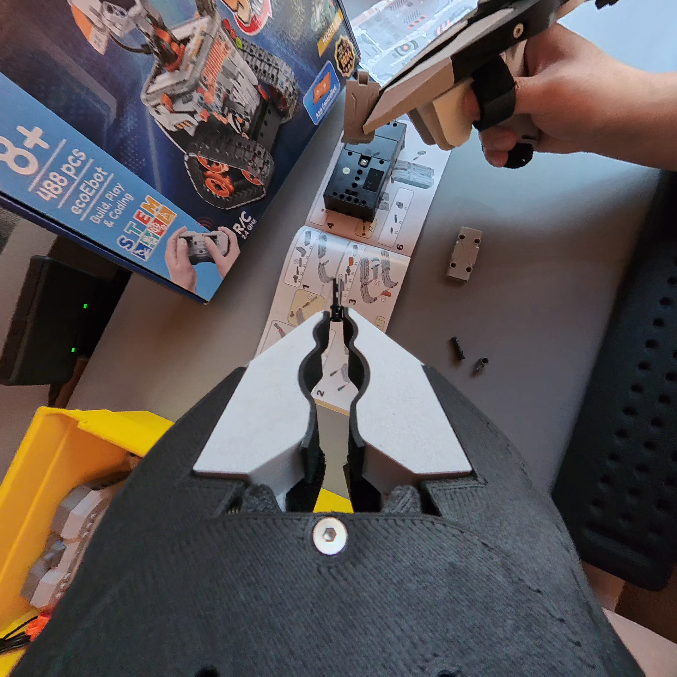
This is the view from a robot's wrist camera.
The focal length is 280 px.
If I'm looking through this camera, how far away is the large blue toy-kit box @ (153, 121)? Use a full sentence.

The large blue toy-kit box @ (153, 121) has a depth from the camera of 0.211 meters.

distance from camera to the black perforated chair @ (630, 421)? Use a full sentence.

The z-distance from the camera to the black perforated chair @ (630, 421) is 0.251 meters.

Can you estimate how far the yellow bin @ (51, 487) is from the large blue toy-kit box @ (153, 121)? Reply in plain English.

Straight-line distance, the large blue toy-kit box @ (153, 121) to the yellow bin @ (51, 487): 0.306 meters.

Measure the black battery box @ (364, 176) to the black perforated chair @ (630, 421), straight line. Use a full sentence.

The black battery box @ (364, 176) and the black perforated chair @ (630, 421) sit about 0.338 meters from each other.

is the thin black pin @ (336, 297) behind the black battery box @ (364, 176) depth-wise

Nope.

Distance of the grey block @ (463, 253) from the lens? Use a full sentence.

From the viewpoint of this photo, the grey block @ (463, 253) is 0.298 meters away.

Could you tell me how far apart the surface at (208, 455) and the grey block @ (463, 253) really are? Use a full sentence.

The real-world distance between the surface at (208, 455) and the grey block @ (463, 253) is approximately 0.305 meters.

